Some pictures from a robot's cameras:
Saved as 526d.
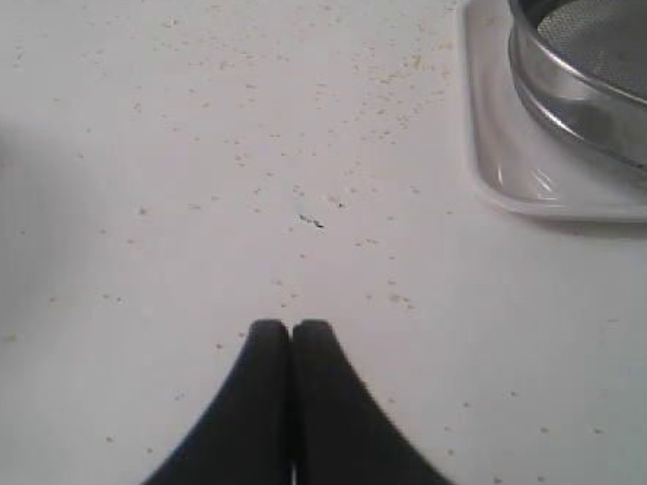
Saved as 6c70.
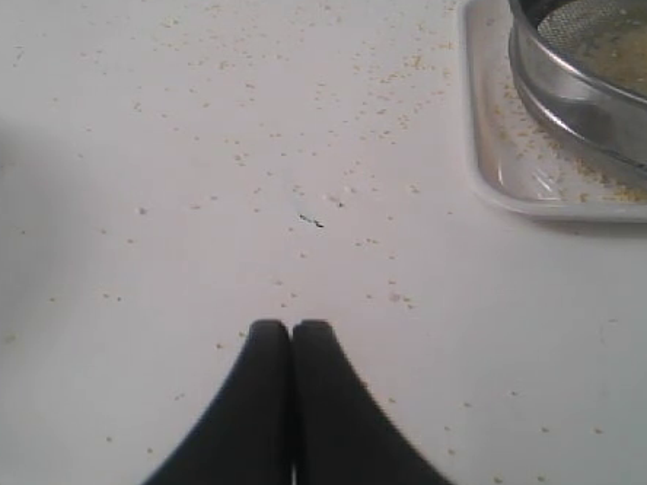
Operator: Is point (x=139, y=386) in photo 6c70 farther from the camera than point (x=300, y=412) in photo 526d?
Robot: Yes
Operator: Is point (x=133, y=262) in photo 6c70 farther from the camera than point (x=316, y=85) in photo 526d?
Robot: No
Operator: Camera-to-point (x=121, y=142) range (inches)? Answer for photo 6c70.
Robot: 15.0 inches
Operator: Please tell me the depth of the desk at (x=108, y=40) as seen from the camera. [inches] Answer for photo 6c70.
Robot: 18.0 inches
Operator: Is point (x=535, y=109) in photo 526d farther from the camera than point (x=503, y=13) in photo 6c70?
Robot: No
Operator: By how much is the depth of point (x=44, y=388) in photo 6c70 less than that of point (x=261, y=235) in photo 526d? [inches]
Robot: 1.9 inches
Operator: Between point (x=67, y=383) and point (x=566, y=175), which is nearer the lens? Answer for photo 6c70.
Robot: Point (x=67, y=383)
